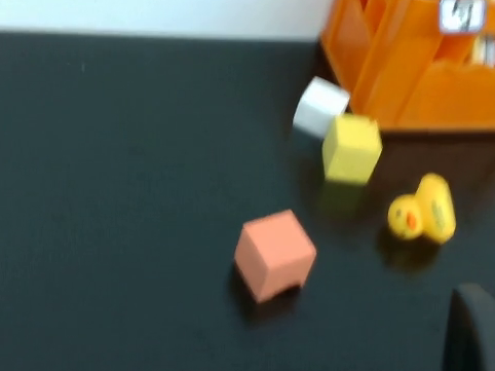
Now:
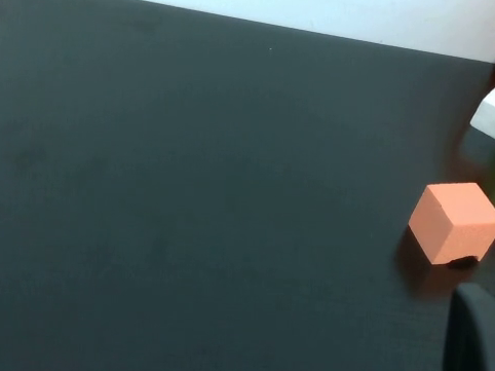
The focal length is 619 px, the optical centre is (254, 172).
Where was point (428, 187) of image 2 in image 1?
[245, 227]
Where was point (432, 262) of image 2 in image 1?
[258, 300]
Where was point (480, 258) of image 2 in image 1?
[302, 284]
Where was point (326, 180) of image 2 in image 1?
[149, 225]
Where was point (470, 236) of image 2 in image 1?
[287, 273]
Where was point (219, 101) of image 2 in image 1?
[26, 148]
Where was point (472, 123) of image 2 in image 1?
[295, 123]
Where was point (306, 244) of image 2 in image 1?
[130, 311]
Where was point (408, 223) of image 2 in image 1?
[234, 258]
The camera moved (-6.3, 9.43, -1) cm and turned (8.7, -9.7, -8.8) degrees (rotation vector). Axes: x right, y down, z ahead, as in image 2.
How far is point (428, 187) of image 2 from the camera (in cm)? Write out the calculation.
Same point in image 1: (245, 227)
Lens distortion: small
With the camera's turn undone = (245, 227) rotated by (-8.7, 9.7, 8.8) degrees = (335, 331)
Disparity in y = 331 - 187 = 144 px
Pixels from centre = 331 - 172 = 159 px
Depth = (focal length * move down - pixels from centre * move ahead) / disparity = (619 * 9.43 - 159 * (-1)) / 144 = (5837.17 - (-159)) / 144 = 5996.17 / 144 = 41.6 cm
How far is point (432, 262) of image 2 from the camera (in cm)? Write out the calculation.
Same point in image 1: (258, 300)
Lens distortion: small
With the camera's turn undone = (258, 300) rotated by (-8.7, 9.7, 8.8) degrees = (338, 412)
Disparity in y = 412 - 262 = 150 px
Pixels from centre = 412 - 172 = 240 px
Depth = (focal length * move down - pixels from centre * move ahead) / disparity = (619 * 9.43 - 240 * (-1)) / 150 = (5837.17 - (-240)) / 150 = 6077.17 / 150 = 40.5 cm
